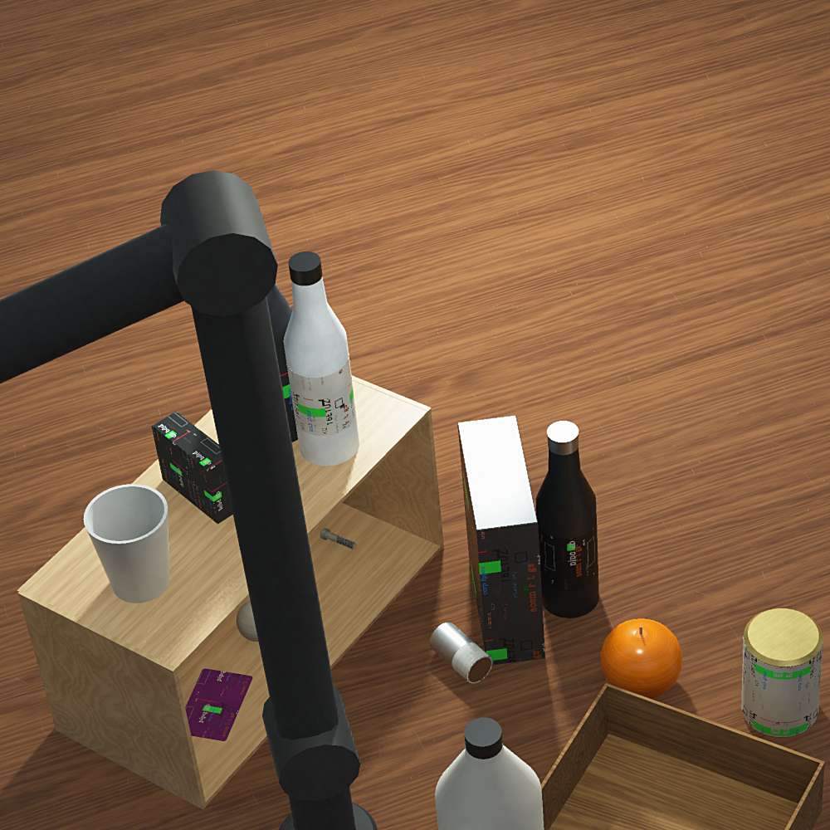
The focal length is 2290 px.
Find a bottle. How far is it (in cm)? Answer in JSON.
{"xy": [319, 369], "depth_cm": 216.1}
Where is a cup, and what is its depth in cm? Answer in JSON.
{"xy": [131, 540], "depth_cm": 205.8}
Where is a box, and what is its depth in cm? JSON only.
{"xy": [502, 539], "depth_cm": 218.2}
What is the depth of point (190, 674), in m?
2.313
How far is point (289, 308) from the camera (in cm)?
219.4
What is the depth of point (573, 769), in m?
2.151
